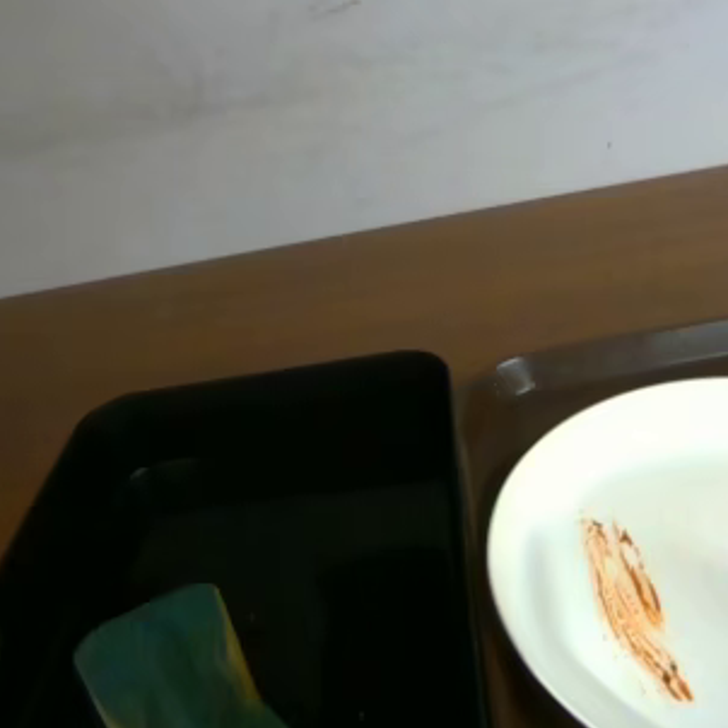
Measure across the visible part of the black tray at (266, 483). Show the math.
Physical size ≈ 18.5 cm
Edge pixels: (4, 555), (460, 553)
Size in the image = √((460 − 4)² + (555 − 553)²) = 456 px
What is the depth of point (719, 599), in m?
0.276
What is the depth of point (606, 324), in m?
0.447
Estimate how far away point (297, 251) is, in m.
0.637
